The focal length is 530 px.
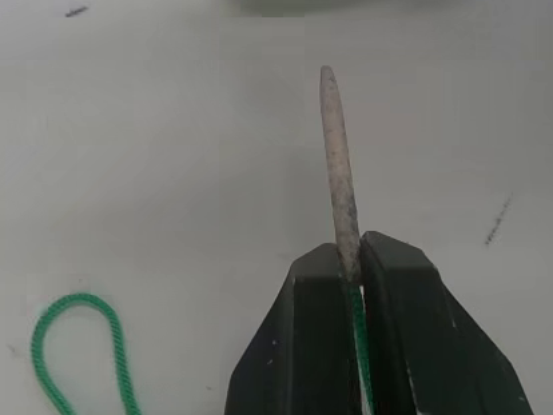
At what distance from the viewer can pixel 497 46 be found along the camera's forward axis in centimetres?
16.4

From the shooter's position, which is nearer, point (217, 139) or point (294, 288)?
point (294, 288)

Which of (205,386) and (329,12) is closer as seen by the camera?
(205,386)

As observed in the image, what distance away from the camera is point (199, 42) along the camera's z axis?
0.172 meters

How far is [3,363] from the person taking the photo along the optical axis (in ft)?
0.426

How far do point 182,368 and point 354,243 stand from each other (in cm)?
5.6

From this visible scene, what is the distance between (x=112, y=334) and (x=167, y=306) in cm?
1.5

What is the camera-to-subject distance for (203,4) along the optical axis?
0.179m

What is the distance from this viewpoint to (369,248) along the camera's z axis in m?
0.091

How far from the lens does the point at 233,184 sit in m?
0.147

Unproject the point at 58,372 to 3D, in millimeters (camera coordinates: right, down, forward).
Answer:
(-52, 40, 128)

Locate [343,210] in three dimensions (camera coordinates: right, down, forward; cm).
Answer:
(1.3, 0.0, 10.3)

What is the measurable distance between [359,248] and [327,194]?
48 millimetres

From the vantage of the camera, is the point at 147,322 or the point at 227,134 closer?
the point at 147,322

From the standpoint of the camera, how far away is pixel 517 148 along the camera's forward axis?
0.147m

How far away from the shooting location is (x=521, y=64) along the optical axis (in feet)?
0.526

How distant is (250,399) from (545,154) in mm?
120
